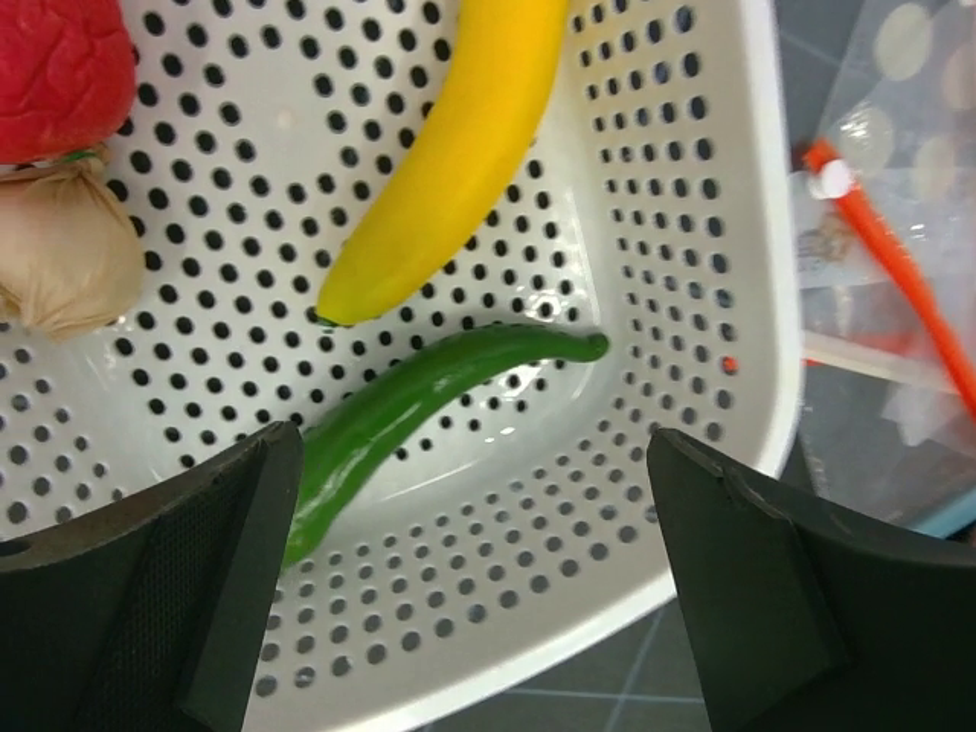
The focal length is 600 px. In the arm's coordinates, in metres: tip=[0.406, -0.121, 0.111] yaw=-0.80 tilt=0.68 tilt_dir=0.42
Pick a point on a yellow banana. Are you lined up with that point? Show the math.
Yellow banana: at (458, 138)
Spot straight below the gripper: (428, 376)
Error right in the image ≈ 0.009 m
Error up in the image ≈ 0.078 m
Image right, in the arm's axes = (cos(yaw), sin(yaw)) = (cos(-0.80), sin(-0.80)) = (0.697, -0.717)
Image up, in the arm's axes = (-sin(yaw), cos(yaw)) = (0.717, 0.697)
Move = error right · image right + error up · image up = 0.009 · (0.697, -0.717) + 0.078 · (0.717, 0.697) = (0.062, 0.048) m
Goal = tip + move = (0.406, -0.121) + (0.062, 0.048) = (0.468, -0.073) m
Length of the move = √(0.062² + 0.048²) = 0.078 m
Lined up (within 0.02 m)? 0.078 ≥ 0.02, so no
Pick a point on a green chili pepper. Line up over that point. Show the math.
Green chili pepper: at (458, 382)
Spot straight below the gripper: (428, 376)
Error right in the image ≈ 0.011 m
Error up in the image ≈ -0.003 m
Image right, in the arm's axes = (cos(yaw), sin(yaw)) = (cos(-0.80), sin(-0.80)) = (0.697, -0.717)
Image up, in the arm's axes = (-sin(yaw), cos(yaw)) = (0.717, 0.697)
Move = error right · image right + error up · image up = 0.011 · (0.697, -0.717) + (-0.003) · (0.717, 0.697) = (0.006, -0.010) m
Goal = tip + move = (0.406, -0.121) + (0.006, -0.010) = (0.412, -0.131) m
Length of the move = √(0.006² + (-0.010)²) = 0.012 m
Already lined up (within 0.02 m)? 0.012 < 0.02, so yes
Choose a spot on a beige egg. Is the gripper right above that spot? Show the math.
Beige egg: at (61, 267)
Spot straight below the gripper: (428, 376)
Error right in the image ≈ -0.103 m
Error up in the image ≈ 0.042 m
Image right, in the arm's axes = (cos(yaw), sin(yaw)) = (cos(-0.80), sin(-0.80)) = (0.697, -0.717)
Image up, in the arm's axes = (-sin(yaw), cos(yaw)) = (0.717, 0.697)
Move = error right · image right + error up · image up = -0.103 · (0.697, -0.717) + 0.042 · (0.717, 0.697) = (-0.042, 0.103) m
Goal = tip + move = (0.406, -0.121) + (-0.042, 0.103) = (0.364, -0.018) m
Length of the move = √((-0.042)² + 0.103²) = 0.111 m
Lined up (within 0.02 m)? 0.111 ≥ 0.02, so no
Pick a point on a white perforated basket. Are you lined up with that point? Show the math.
White perforated basket: at (767, 260)
Spot straight below the gripper: (428, 376)
Error right in the image ≈ 0.089 m
Error up in the image ≈ 0.043 m
Image right, in the arm's axes = (cos(yaw), sin(yaw)) = (cos(-0.80), sin(-0.80)) = (0.697, -0.717)
Image up, in the arm's axes = (-sin(yaw), cos(yaw)) = (0.717, 0.697)
Move = error right · image right + error up · image up = 0.089 · (0.697, -0.717) + 0.043 · (0.717, 0.697) = (0.093, -0.034) m
Goal = tip + move = (0.406, -0.121) + (0.093, -0.034) = (0.499, -0.155) m
Length of the move = √(0.093² + (-0.034)²) = 0.099 m
Lined up (within 0.02 m)? 0.099 ≥ 0.02, so no
